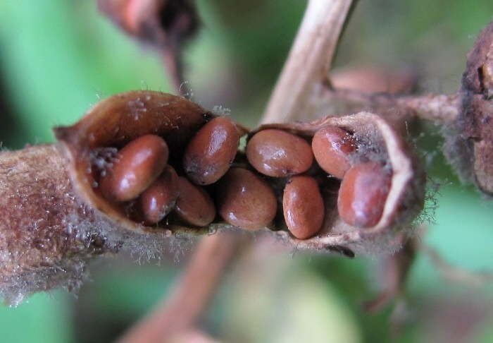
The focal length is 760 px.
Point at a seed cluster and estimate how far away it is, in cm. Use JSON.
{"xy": [246, 180], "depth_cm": 4.0}
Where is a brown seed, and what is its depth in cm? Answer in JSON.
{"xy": [134, 168], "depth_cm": 3.5}
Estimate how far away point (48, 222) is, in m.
0.040
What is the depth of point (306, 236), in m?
0.038
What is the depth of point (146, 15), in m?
0.057
